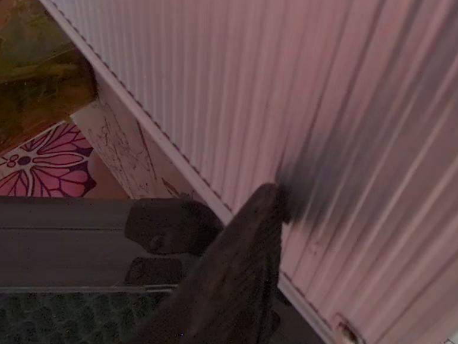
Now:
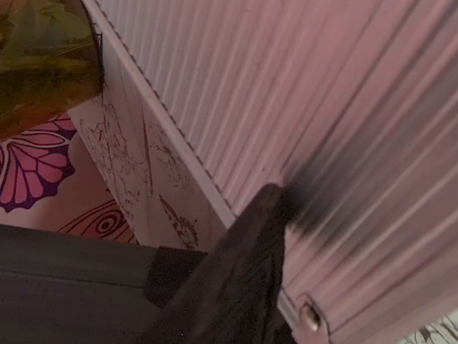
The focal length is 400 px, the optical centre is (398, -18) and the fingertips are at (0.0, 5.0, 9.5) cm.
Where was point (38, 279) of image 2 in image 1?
[30, 232]
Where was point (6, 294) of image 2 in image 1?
[2, 247]
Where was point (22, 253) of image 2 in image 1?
[13, 213]
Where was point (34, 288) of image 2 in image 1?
[27, 239]
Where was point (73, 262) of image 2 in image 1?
[58, 216]
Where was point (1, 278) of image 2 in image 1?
out of view
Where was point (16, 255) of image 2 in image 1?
[7, 215]
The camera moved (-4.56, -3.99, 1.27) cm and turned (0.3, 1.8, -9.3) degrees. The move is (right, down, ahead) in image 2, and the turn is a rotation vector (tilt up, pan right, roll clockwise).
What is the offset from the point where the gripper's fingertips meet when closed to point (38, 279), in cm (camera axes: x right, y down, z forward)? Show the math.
In image 1: (30, 232)
Lens distortion: small
With the camera's turn undone = (30, 232) rotated by (-0.3, -1.8, 9.3) degrees = (-33, 177)
Parallax in y = 177 − 279 = -102 px
Pixels from centre = 177 − (-18) = 195 px
Depth = (focal length × move down − pixels from centre × move ahead) ÷ parallax = (400 × (-3.99) − 195 × 1.27) ÷ (-102) = (-1596 − 247.65) ÷ (-102) = -1843.65 ÷ (-102) = 18.1 cm
Right of the camera ≈ -16.3 cm
Down from the camera ≈ 12.6 cm
Offset = (right, down, depth) − fingertips = (-16.3, 12.6, 18.1) − (0.0, 5.0, 9.5) = (-16.3, 7.6, 8.6) cm
Between the fingers? no
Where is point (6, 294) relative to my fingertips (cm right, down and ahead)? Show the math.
In image 1: (2, 247)
Lens distortion: small
With the camera's turn undone = (2, 247) rotated by (-0.3, -1.8, 9.3) degrees = (-65, 188)
Parallax in y = 188 − 294 = -106 px
Pixels from centre = 188 − (-18) = 206 px
Depth = (focal length × move down − pixels from centre × move ahead) ÷ parallax = (400 × (-3.99) − 206 × 1.27) ÷ (-106) = (-1596 − 261.62) ÷ (-106) = -1857.62 ÷ (-106) = 17.5 cm
Right of the camera ≈ -17.2 cm
Down from the camera ≈ 12.9 cm
Offset = (right, down, depth) − fingertips = (-17.2, 12.9, 17.5) − (0.0, 5.0, 9.5) = (-17.2, 7.9, 8.0) cm
Between the fingers? no
